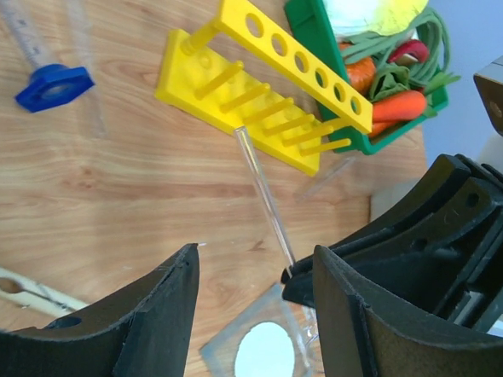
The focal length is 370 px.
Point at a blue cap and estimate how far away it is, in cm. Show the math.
Pixel: (59, 83)
Edges: (19, 102), (85, 69)
Size in pixels = √((85 - 19)² + (102 - 69)²) = 74 px
Actual size ≈ 5.0 cm
Depth = focal length · actual size / size in pixels = 370 · 5.0 / 74 = 25.0 cm
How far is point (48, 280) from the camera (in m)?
0.269
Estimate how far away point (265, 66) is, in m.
0.464
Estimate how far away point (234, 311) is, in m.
0.382
